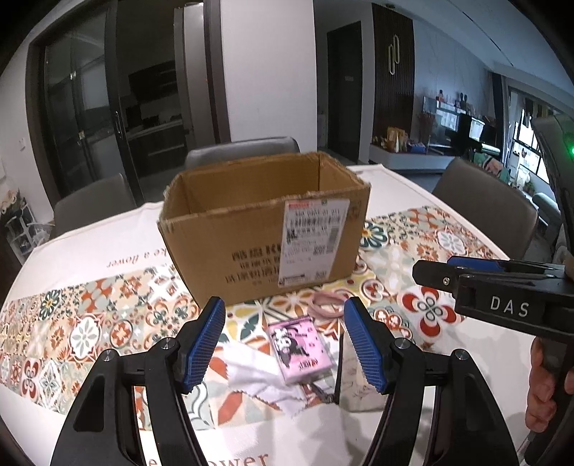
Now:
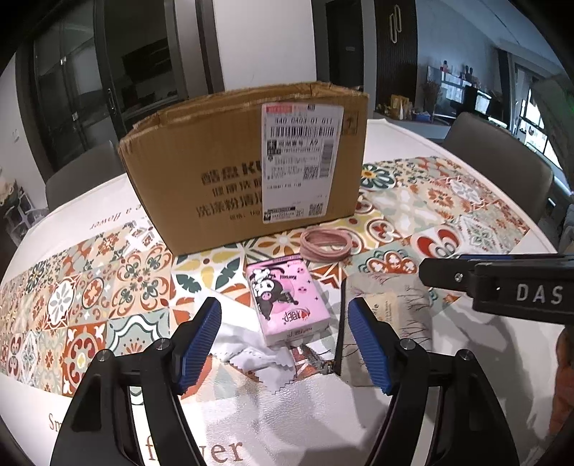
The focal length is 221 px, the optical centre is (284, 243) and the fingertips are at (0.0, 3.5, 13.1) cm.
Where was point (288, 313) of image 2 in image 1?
[302, 362]
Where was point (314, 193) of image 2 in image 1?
[320, 264]
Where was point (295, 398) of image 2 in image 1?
[306, 420]
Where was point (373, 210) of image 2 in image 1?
[367, 270]
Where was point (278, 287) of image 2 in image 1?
[294, 343]
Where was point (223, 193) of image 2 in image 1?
[249, 266]
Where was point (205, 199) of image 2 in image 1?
[233, 270]
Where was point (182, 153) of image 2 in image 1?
[218, 237]
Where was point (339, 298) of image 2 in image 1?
[338, 347]
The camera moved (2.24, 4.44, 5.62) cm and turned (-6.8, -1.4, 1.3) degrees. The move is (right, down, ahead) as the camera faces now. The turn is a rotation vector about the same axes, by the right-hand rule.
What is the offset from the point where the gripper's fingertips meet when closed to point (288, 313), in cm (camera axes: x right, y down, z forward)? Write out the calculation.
Same point in image 1: (302, 362)
Lens distortion: too large to triangulate
Estimated depth ≈ 15.3 cm
Right of the camera ≈ 0.3 cm
Down from the camera ≈ 5.0 cm
Offset = (right, down, depth) - fingertips = (0.3, 5.0, 15.3) - (0.0, 3.5, 13.1) = (0.3, 1.5, 2.2) cm
Between the fingers? no
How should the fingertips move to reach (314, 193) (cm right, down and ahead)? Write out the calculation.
Same point in image 1: (320, 264)
Lens distortion: small
Without the rotation = (320, 264) rotated by (6.8, 1.4, -1.3) degrees = (326, 237)
Shift in y = 237 - 193 = 44 px
Pixels from centre = 237 - 243 = -6 px
Depth = (focal length * move down - pixels from centre * move ahead) / shift = (221 * 4.44 - (-6) * 5.62) / 44 = (981.24 - (-33.72)) / 44 = 1014.96 / 44 = 23.1 cm
Right of the camera ≈ 3.2 cm
Down from the camera ≈ -5.4 cm
Offset = (right, down, depth) - fingertips = (3.2, -5.4, 23.1) - (0.0, 3.5, 13.1) = (3.2, -8.9, 10.0) cm
Between the fingers? no
